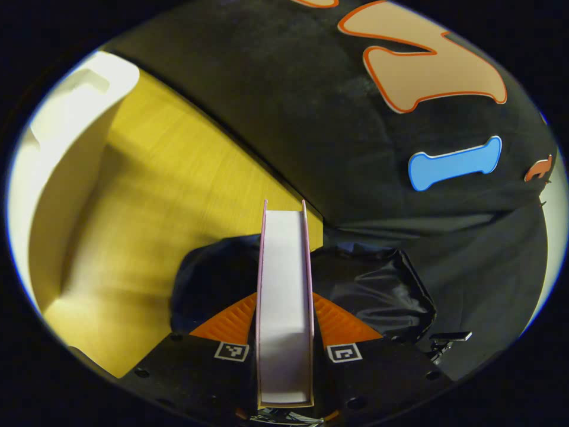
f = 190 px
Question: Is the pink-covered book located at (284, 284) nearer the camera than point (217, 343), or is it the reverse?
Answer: point (217, 343)

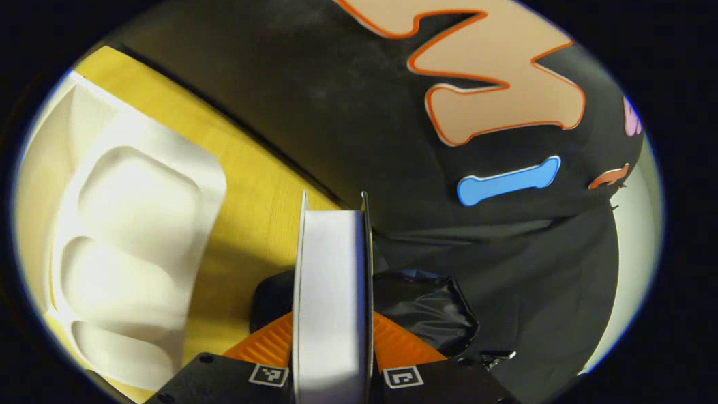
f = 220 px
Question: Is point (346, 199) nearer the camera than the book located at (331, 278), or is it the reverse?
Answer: book located at (331, 278)

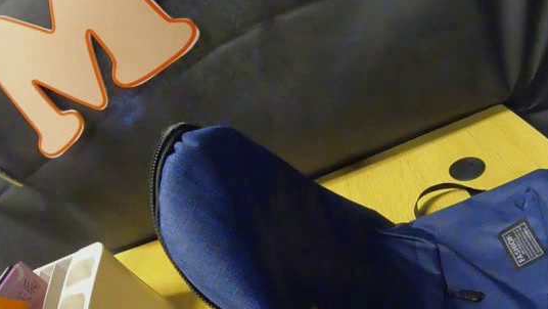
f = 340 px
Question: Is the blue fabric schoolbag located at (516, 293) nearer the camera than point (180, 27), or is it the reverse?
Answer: blue fabric schoolbag located at (516, 293)

